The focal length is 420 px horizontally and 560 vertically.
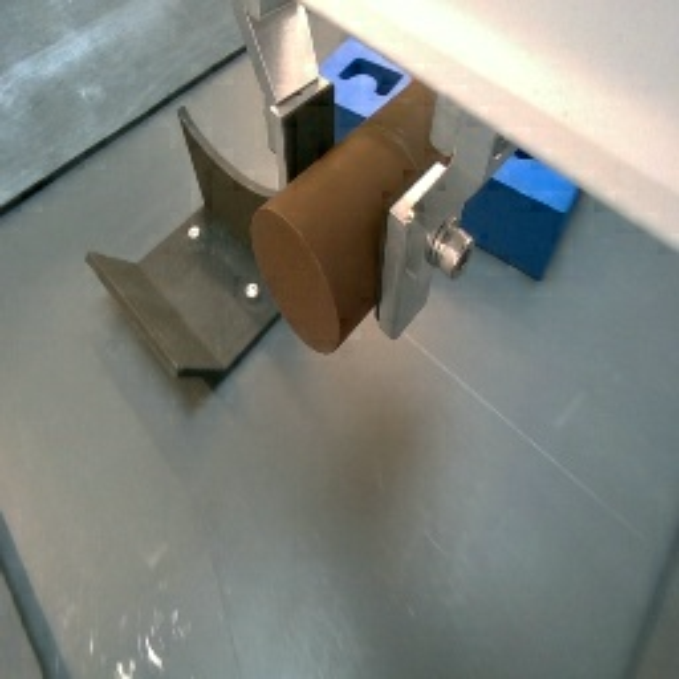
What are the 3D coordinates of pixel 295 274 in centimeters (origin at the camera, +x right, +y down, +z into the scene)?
(-1.0, -1.4, 12.0)

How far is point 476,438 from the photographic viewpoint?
0.25 m

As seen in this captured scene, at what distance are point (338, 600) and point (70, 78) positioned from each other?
44.6 cm

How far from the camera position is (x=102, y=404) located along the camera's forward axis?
0.28m

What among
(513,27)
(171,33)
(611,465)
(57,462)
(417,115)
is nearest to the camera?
(513,27)

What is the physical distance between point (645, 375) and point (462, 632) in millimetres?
175

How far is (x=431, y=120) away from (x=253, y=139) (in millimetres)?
315

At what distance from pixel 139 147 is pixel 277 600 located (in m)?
0.37

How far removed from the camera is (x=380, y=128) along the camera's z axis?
5.20 inches

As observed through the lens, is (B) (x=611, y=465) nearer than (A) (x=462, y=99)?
No

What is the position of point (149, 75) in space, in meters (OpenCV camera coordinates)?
(-0.197, -0.215, 0.445)

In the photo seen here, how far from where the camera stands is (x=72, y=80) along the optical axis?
1.354 feet

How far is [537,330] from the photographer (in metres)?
0.29

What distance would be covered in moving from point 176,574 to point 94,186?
30.5 centimetres

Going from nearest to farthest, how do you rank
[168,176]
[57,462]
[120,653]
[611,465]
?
1. [120,653]
2. [611,465]
3. [57,462]
4. [168,176]

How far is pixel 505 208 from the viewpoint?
292 millimetres

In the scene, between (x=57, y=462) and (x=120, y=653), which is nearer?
(x=120, y=653)

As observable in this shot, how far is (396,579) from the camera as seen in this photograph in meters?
0.22

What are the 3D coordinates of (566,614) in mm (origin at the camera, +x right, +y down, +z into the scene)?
(118, 104, 207)

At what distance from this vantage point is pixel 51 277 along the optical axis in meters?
0.35

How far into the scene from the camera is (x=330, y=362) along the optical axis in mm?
287

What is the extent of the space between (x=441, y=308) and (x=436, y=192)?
0.668ft

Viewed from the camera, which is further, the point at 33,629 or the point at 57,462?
the point at 57,462
